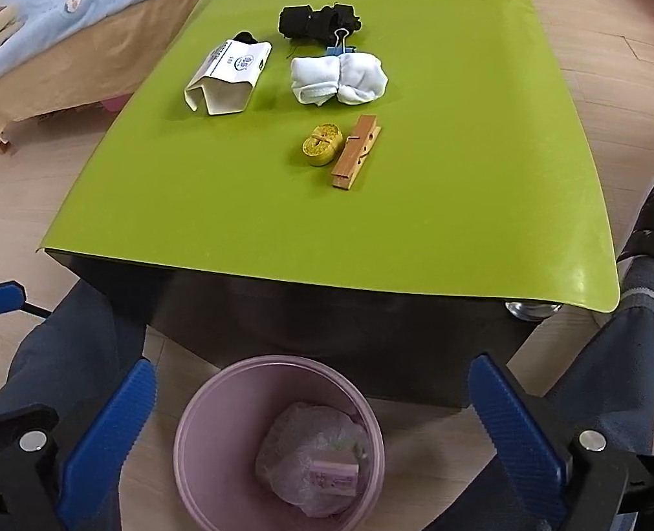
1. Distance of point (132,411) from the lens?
9.1 cm
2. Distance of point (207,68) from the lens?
28.8 cm
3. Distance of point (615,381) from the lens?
29.8 cm
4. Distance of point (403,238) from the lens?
22.6 cm
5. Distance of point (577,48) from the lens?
83.7 cm
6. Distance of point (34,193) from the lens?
104.0 cm
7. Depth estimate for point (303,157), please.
27.3 cm
